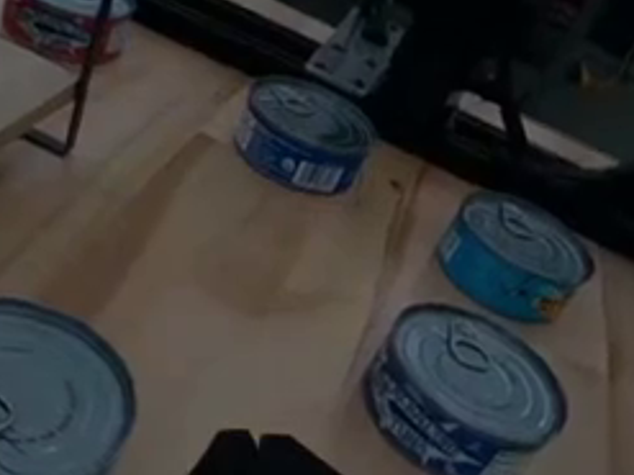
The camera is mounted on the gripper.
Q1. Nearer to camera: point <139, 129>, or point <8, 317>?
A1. Point <8, 317>.

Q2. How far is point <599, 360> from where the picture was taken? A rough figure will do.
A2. 50 centimeters.

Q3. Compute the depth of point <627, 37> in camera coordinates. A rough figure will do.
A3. 421 centimeters.

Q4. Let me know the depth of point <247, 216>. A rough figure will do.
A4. 47 centimeters.

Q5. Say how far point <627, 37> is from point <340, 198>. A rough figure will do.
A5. 403 centimeters.

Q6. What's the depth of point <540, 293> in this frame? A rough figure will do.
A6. 49 centimeters.

